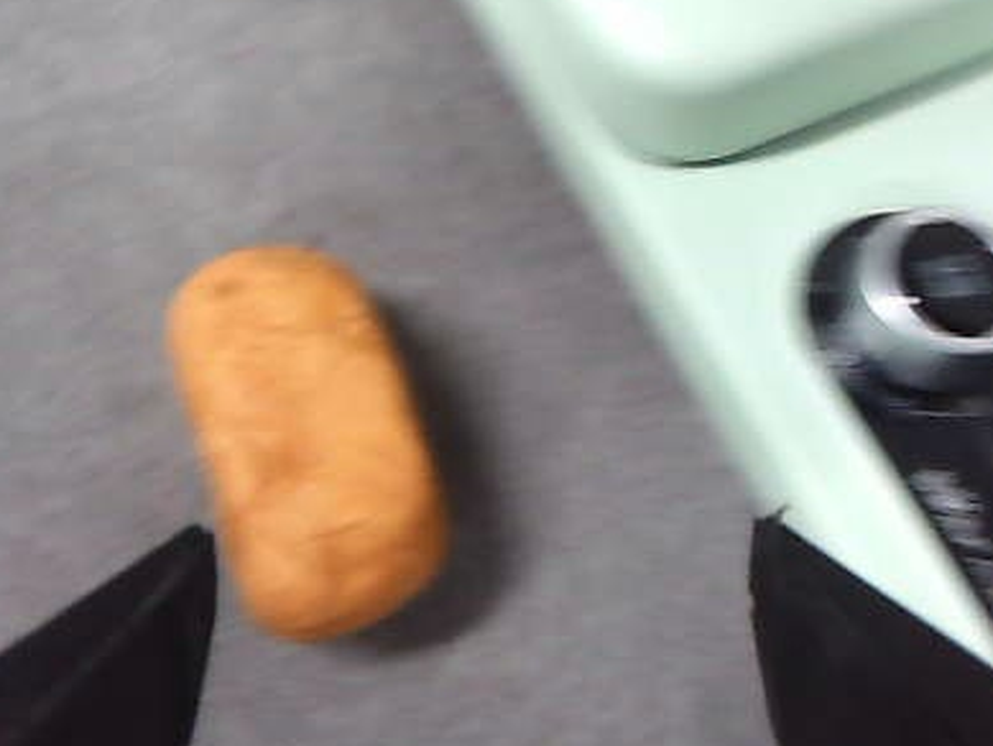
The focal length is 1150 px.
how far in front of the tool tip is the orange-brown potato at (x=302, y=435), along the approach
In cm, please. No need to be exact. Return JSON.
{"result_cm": 11}
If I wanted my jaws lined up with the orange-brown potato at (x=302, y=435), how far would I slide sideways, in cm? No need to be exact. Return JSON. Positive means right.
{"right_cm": -4}
